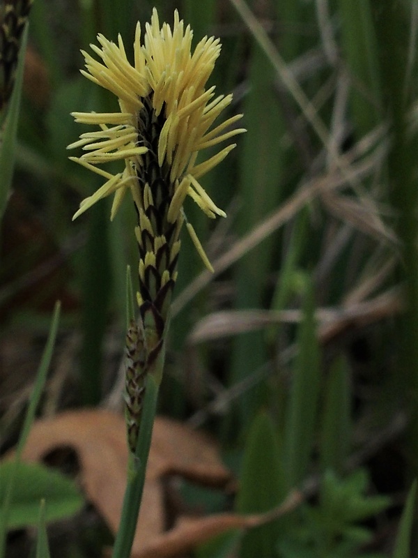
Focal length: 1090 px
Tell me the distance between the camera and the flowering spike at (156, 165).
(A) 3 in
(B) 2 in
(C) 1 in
A
